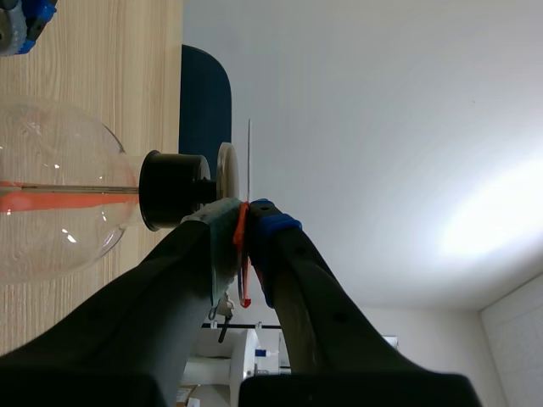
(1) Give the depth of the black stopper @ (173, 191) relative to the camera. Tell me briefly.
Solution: Maybe 14.7 cm.
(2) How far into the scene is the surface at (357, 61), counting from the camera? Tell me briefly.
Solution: I'd say 101.6 cm.
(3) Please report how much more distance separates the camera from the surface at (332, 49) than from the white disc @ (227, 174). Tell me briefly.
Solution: Something like 84.5 cm.
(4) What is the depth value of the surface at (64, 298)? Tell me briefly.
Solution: About 27.0 cm.
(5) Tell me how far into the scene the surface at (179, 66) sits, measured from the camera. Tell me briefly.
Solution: 54.5 cm, roughly.
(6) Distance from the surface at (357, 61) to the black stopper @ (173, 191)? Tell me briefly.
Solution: That's roughly 101.3 cm.
